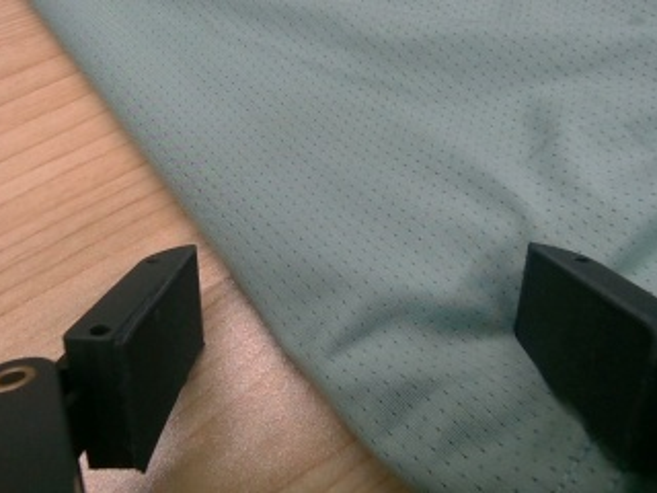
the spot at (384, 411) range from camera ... 3.3 in
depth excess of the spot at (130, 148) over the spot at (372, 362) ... 1.2 in
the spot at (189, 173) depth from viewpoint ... 4.1 in
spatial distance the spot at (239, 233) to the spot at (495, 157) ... 2.7 in
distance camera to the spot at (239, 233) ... 3.8 in
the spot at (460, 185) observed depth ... 4.3 in
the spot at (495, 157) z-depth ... 4.5 in
